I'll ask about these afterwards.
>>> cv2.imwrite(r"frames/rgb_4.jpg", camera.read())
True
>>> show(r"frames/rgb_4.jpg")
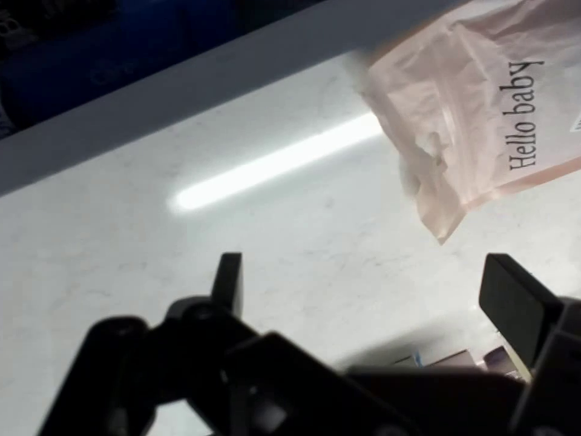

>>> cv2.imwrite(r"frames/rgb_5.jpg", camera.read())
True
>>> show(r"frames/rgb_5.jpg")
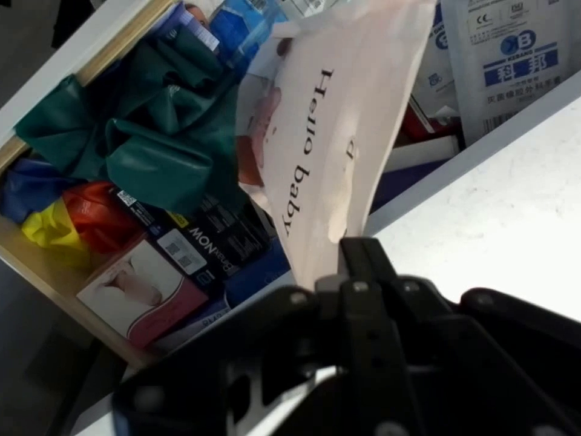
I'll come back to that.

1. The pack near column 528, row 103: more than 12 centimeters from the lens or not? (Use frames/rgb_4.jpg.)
yes
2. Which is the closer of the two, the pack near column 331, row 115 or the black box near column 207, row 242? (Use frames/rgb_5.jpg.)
pack
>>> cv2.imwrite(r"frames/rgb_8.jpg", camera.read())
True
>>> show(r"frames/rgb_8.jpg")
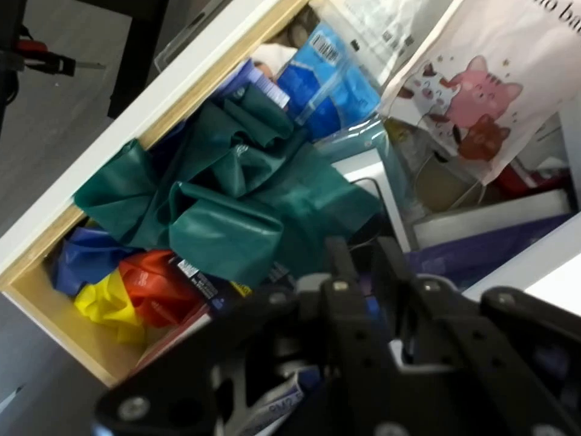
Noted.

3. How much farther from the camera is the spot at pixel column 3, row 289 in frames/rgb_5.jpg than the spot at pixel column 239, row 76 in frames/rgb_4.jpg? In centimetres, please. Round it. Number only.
151
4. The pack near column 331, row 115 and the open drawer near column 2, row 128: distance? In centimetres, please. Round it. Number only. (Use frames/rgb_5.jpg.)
44
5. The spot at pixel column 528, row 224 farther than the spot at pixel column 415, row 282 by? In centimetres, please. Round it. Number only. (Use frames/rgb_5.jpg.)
30
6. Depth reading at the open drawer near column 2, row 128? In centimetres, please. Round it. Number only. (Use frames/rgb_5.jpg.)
47
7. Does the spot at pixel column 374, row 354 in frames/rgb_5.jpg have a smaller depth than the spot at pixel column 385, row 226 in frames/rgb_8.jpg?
yes
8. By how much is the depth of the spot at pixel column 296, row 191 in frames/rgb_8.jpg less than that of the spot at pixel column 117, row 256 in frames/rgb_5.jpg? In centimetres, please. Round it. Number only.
16
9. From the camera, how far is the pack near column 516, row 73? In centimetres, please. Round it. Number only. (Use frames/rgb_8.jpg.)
43
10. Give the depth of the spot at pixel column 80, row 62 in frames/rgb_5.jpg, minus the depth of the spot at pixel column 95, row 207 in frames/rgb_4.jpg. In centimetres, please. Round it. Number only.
24
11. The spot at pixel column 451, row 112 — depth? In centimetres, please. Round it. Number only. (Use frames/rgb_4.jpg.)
23
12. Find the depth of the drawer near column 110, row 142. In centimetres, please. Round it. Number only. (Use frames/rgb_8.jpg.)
42
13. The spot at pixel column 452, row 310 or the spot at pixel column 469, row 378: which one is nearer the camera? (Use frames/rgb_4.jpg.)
spot at pixel column 469, row 378
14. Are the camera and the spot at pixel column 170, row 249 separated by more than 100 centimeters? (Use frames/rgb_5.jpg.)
no
